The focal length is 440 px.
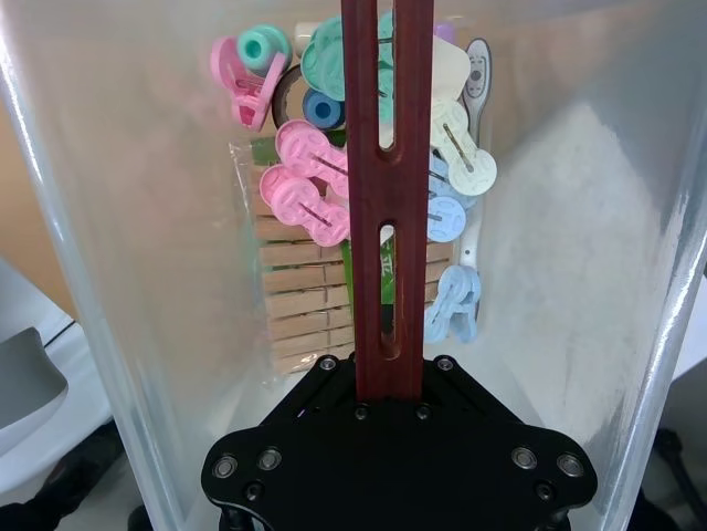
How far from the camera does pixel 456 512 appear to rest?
3.86 inches

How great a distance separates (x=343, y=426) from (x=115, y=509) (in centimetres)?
130.8

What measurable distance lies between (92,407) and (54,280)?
16.60 inches

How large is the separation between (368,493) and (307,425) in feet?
0.09

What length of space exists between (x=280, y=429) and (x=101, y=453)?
3.834 feet

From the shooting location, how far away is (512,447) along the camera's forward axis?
11.3 cm

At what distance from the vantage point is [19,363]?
0.46 meters

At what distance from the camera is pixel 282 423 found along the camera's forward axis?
0.401 ft

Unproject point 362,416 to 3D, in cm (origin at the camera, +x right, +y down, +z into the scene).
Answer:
(0.3, 4.3, 12.4)

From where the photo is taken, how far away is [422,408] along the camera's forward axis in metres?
0.13

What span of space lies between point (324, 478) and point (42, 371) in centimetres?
51.0

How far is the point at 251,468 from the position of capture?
0.11 metres

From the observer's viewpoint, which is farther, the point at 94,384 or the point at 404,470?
the point at 94,384

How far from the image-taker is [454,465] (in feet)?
0.36

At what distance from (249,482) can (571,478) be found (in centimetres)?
7.9

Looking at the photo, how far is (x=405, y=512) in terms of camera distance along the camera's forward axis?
9.8 cm

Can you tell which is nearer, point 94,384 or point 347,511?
point 347,511

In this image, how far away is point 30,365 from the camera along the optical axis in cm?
47.1

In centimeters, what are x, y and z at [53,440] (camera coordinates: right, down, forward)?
(-53.3, 31.2, 76.9)

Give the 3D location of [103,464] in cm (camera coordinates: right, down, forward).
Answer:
(-60.8, 48.4, 105.2)
